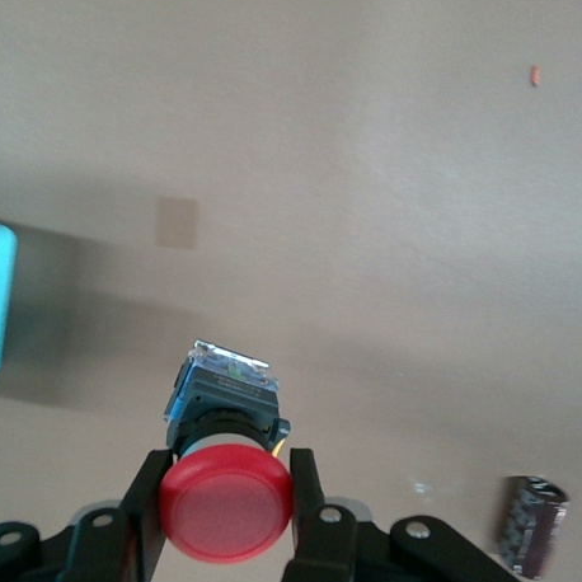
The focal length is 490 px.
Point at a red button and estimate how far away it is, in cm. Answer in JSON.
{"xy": [225, 496], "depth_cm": 12.9}
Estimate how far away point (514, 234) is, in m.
0.307
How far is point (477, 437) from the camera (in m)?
0.335
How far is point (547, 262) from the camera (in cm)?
31.2
